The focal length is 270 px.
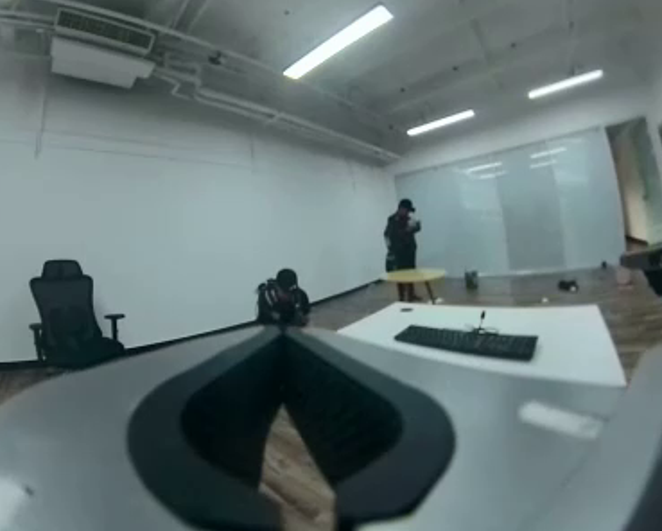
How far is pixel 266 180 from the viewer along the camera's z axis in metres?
3.362

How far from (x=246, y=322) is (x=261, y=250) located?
89.5 centimetres

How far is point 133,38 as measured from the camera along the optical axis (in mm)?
1274

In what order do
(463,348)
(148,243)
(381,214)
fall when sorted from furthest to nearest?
(381,214)
(148,243)
(463,348)

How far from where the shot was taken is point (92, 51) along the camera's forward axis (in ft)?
3.798

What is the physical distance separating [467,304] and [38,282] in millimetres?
4422

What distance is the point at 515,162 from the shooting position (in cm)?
424.7

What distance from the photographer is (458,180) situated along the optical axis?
192.33 inches

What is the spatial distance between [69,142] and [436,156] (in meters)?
5.725

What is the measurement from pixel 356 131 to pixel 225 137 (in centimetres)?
271.1

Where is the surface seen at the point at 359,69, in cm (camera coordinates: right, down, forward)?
(52.1, -271.4, 325.2)

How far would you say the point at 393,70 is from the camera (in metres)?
3.528

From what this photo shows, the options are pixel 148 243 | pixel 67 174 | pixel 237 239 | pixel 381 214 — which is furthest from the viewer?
pixel 381 214

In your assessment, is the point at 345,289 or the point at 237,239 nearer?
the point at 237,239

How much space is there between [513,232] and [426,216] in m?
1.633

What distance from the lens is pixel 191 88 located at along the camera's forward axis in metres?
2.146

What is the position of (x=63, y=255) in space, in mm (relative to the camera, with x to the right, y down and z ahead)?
(-2220, 38, 1650)

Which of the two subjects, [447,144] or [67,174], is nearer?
[67,174]

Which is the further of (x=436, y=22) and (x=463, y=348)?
(x=436, y=22)

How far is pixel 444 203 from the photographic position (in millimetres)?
5123

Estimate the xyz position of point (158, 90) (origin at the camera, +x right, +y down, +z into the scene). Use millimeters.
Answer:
(-1807, -1838, 2130)

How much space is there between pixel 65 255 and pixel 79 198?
0.532 metres

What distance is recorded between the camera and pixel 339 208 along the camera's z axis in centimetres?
454.8
